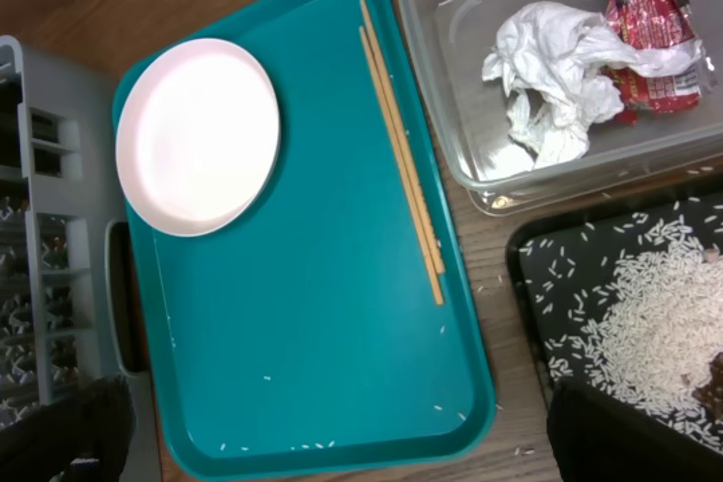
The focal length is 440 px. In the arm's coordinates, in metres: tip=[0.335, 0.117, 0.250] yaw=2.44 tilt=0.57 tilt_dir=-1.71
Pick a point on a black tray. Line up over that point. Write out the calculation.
Black tray: at (537, 295)
Going straight down, the gripper lands at: (448, 299)
Error right in the image ~ 0.063 m
Error up in the image ~ 0.005 m
Image right, in the arm's axes = (cos(yaw), sin(yaw)) = (cos(2.44), sin(2.44)) = (-0.764, 0.645)
Image up, in the arm's axes = (-sin(yaw), cos(yaw)) = (-0.645, -0.764)
Move = error right * image right + error up * image up = 0.063 * (-0.764, 0.645) + 0.005 * (-0.645, -0.764) = (-0.051, 0.037) m
New position = tip + move = (0.335, 0.117) + (-0.051, 0.037) = (0.284, 0.154) m
Distance to move = sqrt((-0.051)**2 + 0.037**2) = 0.063 m
Lined up to begin with (within 0.02 m)? 0.063 >= 0.02, so no
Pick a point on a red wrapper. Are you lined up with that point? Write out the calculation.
Red wrapper: at (644, 30)
Going straight down, the gripper lands at: (448, 299)
Error right in the image ~ 0.126 m
Error up in the image ~ 0.177 m
Image right, in the arm's axes = (cos(yaw), sin(yaw)) = (cos(2.44), sin(2.44)) = (-0.764, 0.645)
Image up, in the arm's axes = (-sin(yaw), cos(yaw)) = (-0.645, -0.764)
Move = error right * image right + error up * image up = 0.126 * (-0.764, 0.645) + 0.177 * (-0.645, -0.764) = (-0.210, -0.054) m
New position = tip + move = (0.335, 0.117) + (-0.210, -0.054) = (0.125, 0.063) m
Distance to move = sqrt((-0.210)**2 + (-0.054)**2) = 0.217 m
Lined up (within 0.02 m)? 0.217 >= 0.02, so no
